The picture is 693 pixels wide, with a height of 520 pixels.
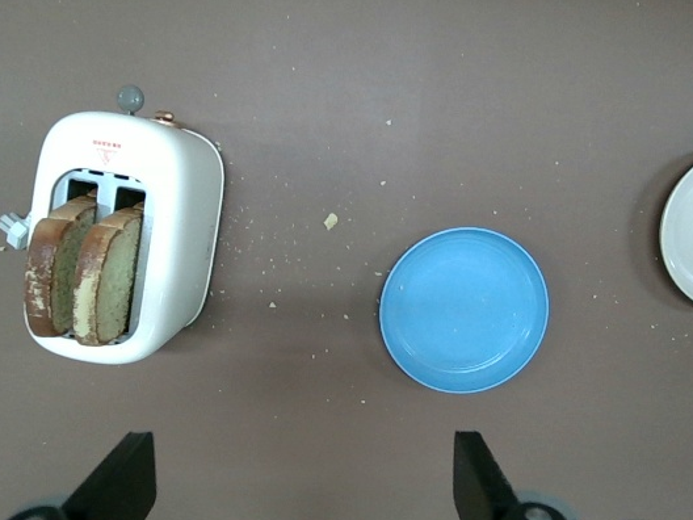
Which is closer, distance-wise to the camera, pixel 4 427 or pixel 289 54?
pixel 289 54

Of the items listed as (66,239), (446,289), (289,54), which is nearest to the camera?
(66,239)

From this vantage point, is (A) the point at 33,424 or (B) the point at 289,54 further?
(A) the point at 33,424

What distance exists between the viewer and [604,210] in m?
0.608

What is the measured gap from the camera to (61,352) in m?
0.450

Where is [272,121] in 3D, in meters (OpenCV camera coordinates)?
(-0.085, -0.159, 0.580)

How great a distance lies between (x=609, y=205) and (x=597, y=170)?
0.045m

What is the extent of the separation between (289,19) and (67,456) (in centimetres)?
59.4

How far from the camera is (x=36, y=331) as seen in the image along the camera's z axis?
0.390 m

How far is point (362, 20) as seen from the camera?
567 millimetres

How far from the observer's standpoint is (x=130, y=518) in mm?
134

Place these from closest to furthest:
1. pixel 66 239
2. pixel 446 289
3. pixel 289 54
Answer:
1. pixel 66 239
2. pixel 289 54
3. pixel 446 289

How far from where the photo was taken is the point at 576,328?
628mm

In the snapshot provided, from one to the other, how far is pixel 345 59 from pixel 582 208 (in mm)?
328

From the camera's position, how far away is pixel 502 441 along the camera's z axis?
646 millimetres

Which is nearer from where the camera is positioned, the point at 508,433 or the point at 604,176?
the point at 604,176

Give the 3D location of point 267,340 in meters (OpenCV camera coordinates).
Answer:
(-0.096, 0.098, 0.618)

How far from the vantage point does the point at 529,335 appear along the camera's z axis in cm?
61.2

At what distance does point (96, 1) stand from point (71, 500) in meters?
0.598

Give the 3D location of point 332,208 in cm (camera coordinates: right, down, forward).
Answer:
(-1.6, -6.1, 59.7)

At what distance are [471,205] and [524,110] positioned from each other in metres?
0.124

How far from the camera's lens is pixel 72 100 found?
568mm

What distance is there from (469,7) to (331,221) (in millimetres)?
288
